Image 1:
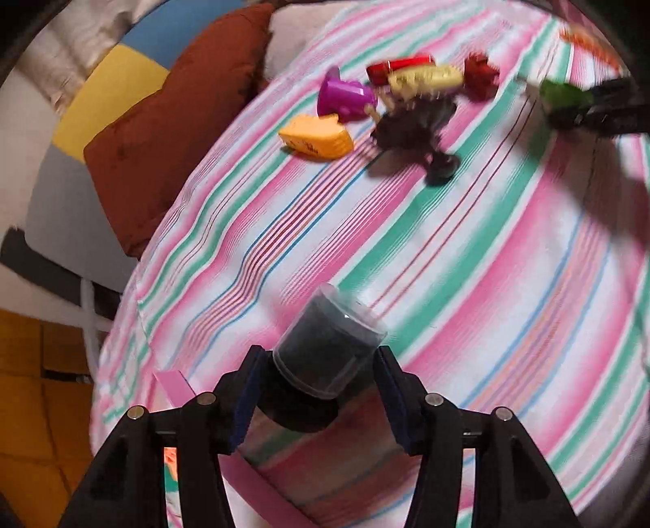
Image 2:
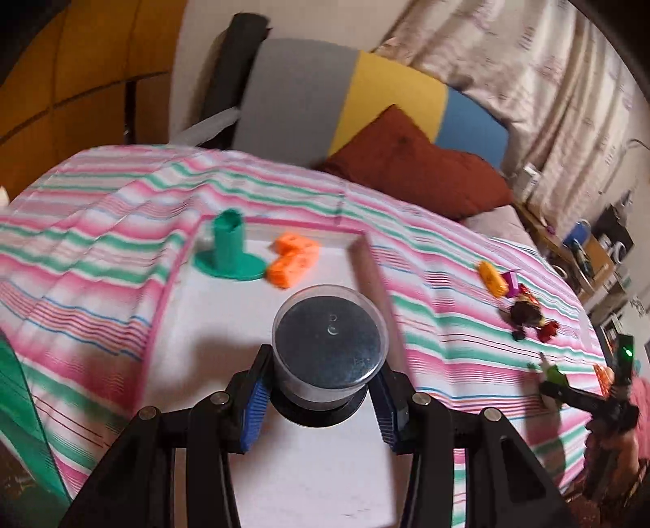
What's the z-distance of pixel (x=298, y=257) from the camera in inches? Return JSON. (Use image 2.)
{"answer_in": 9.3}
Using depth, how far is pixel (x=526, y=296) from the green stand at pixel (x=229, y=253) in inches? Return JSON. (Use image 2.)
{"answer_in": 19.3}
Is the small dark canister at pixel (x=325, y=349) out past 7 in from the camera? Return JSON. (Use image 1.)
{"answer": false}
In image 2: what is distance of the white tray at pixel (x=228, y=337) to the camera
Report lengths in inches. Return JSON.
{"answer_in": 7.4}
